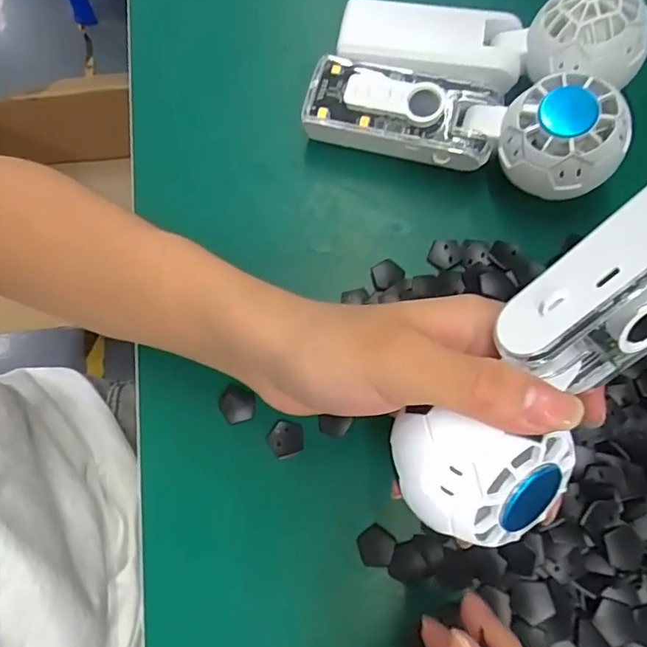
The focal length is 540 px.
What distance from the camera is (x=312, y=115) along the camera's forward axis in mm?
315

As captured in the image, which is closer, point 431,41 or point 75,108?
point 431,41

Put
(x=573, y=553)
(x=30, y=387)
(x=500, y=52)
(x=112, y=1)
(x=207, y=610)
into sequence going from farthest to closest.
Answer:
(x=112, y=1) > (x=30, y=387) > (x=500, y=52) > (x=207, y=610) > (x=573, y=553)

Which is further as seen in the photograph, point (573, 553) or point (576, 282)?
point (573, 553)

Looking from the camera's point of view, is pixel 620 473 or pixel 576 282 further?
pixel 620 473

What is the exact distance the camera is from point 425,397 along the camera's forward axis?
0.182m

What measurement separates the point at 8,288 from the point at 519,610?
1.031ft

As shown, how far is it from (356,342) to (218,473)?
0.145 meters

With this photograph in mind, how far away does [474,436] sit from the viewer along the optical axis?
0.179 meters

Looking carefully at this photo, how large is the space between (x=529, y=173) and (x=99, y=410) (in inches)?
14.99

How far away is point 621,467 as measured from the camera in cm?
26.2

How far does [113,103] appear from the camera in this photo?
3.386 ft

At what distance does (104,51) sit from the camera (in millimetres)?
1356

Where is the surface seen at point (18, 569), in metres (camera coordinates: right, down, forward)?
(-0.150, 0.121, 0.268)

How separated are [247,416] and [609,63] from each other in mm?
271

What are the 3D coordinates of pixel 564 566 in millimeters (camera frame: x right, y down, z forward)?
(113, 113, 257)

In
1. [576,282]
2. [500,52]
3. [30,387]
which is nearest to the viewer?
[576,282]

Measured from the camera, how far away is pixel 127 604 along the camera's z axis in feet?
1.282

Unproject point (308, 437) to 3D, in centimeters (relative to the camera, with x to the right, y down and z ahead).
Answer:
(-0.8, 6.1, 29.4)

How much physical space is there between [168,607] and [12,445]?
0.425 feet

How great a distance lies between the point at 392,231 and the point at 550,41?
13.1 cm

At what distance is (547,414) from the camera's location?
0.168m

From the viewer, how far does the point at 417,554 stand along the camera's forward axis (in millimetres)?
277
